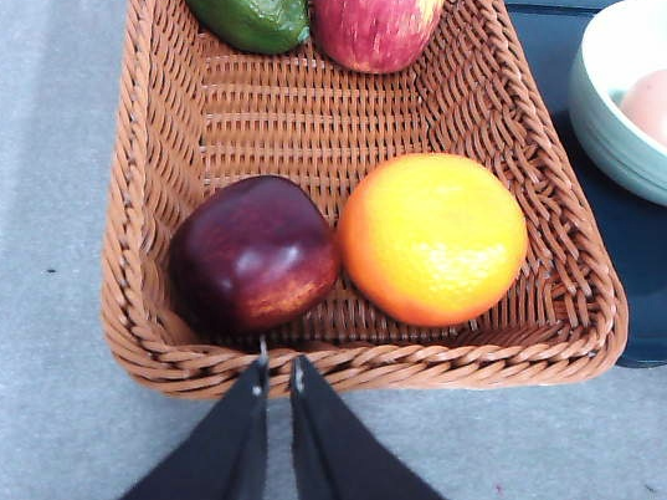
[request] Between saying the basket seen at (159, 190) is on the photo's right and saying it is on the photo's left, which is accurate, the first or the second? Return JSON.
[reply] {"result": "the second"}
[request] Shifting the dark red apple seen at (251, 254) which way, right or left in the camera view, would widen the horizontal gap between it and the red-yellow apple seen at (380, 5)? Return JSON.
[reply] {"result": "left"}
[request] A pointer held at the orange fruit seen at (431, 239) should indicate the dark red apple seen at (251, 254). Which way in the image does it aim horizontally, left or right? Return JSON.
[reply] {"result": "left"}
